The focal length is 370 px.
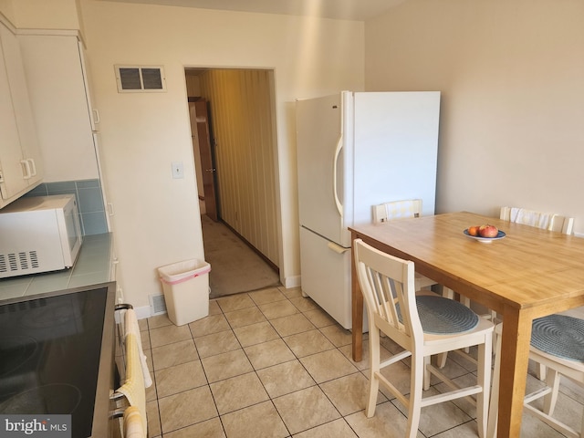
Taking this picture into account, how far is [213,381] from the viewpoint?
7.72 ft

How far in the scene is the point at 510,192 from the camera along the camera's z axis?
2.33 m

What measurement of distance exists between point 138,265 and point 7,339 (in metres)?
1.89

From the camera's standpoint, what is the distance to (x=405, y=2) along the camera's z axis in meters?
2.91

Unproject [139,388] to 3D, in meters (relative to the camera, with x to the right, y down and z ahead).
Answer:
(-0.41, 0.45, 1.00)

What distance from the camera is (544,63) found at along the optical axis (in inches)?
80.0

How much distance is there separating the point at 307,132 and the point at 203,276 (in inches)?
57.1

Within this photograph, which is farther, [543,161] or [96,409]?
[543,161]

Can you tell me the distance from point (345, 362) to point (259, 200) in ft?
7.59

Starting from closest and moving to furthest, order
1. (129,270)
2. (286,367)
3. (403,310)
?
1. (403,310)
2. (286,367)
3. (129,270)

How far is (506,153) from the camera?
2322 millimetres

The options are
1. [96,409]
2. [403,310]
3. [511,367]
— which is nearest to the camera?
[96,409]

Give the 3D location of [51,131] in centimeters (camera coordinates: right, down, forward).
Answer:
(-146, -53, 226)

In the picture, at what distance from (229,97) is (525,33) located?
3.60m

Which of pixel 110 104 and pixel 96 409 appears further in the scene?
pixel 110 104

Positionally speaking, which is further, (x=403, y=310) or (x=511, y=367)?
(x=403, y=310)

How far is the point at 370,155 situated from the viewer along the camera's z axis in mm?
2520

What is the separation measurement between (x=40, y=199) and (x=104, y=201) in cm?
39

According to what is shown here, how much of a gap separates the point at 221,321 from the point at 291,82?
2.15 metres

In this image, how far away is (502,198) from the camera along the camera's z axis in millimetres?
2395

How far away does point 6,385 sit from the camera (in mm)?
1018

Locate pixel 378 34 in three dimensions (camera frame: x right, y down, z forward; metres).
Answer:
(0.76, -1.63, 3.29)

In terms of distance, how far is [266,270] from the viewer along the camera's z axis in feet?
13.7
